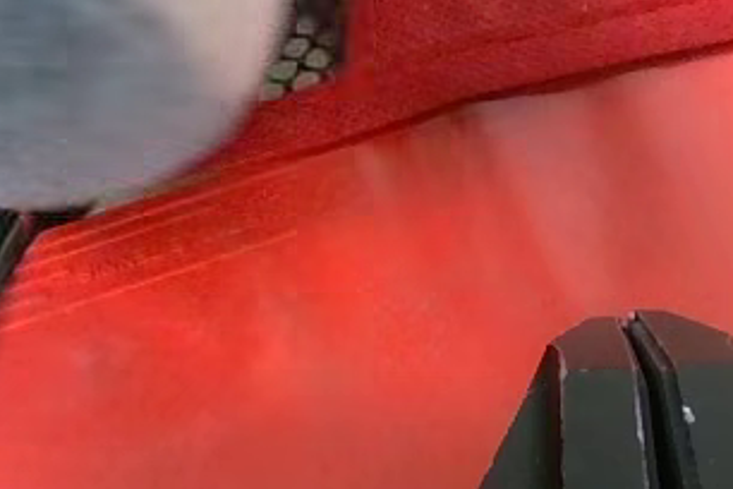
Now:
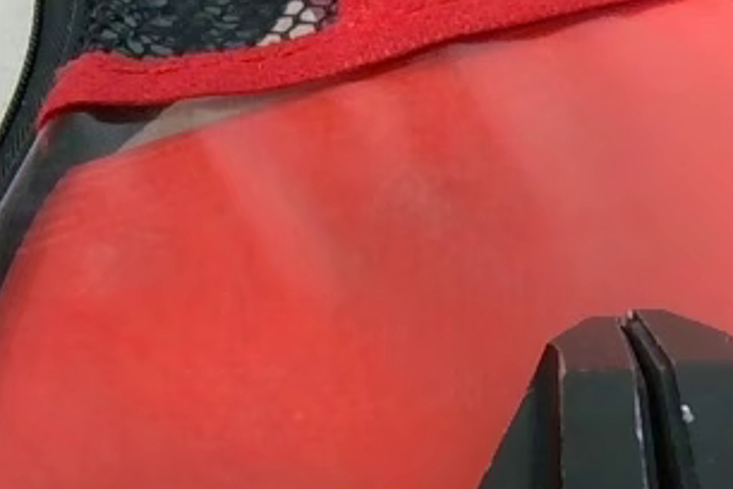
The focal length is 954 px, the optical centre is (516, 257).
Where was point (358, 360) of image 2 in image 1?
[342, 405]
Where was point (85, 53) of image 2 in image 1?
moved
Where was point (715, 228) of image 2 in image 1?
out of view
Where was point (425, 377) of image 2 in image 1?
[411, 431]
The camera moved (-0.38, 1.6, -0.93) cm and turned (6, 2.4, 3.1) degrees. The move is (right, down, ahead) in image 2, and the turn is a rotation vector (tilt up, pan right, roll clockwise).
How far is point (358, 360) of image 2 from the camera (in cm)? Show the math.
Same point in image 1: (342, 405)
Lens distortion: small
Corrected for the turn = (342, 405) rotated by (-6, -2.4, -3.1) degrees = (307, 522)
Disparity in y = 522 − 360 = 162 px
Pixels from centre = 522 − 257 = 265 px
Depth = (focal length × move down − pixels from centre × move ahead) ÷ disparity = (954 × 1.6 − 265 × (-0.93)) ÷ 162 = (1526.4 − (-246.45)) ÷ 162 = 1772.85 ÷ 162 = 10.9 cm
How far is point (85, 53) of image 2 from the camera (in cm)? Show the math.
Same point in image 1: it moved, so can't triangulate
Depth by eye ≈ 12.4 cm
